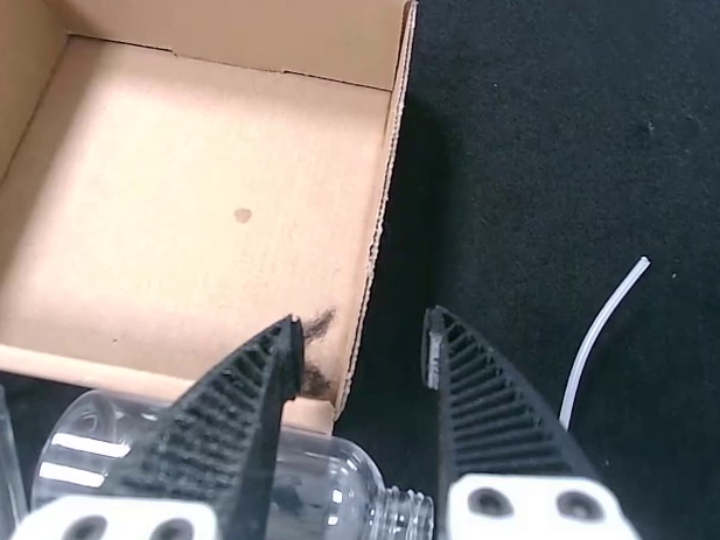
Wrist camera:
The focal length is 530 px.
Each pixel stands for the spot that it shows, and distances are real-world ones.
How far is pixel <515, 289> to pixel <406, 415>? 0.063 m
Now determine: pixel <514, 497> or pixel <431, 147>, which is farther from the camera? pixel <431, 147>
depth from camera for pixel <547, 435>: 0.098 m
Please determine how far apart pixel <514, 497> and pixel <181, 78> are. 0.214 m
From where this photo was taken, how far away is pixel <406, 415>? 0.186 m
